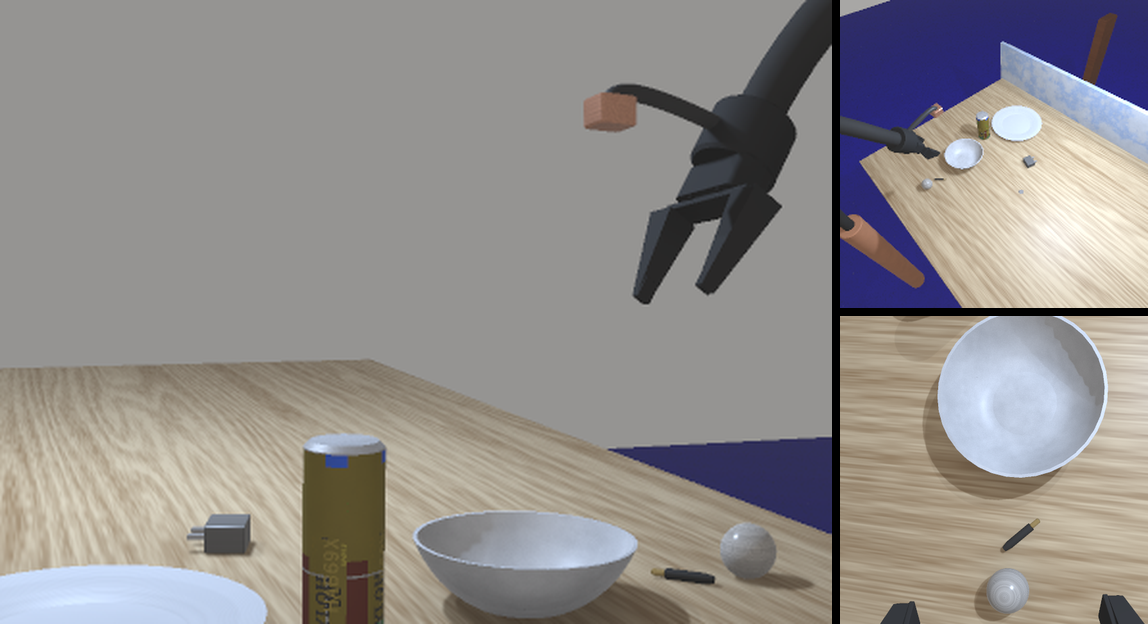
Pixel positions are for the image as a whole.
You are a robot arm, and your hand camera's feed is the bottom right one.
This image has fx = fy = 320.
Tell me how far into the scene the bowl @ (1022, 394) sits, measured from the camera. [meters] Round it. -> Approximately 0.35 m.
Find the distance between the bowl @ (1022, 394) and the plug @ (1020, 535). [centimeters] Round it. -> Approximately 15 cm.
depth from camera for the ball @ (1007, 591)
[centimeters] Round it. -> Approximately 30 cm.
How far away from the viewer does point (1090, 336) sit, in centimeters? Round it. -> Approximately 34 cm.
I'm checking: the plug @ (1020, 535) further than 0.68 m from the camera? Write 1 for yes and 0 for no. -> 0
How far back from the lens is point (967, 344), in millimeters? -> Approximately 325 mm.
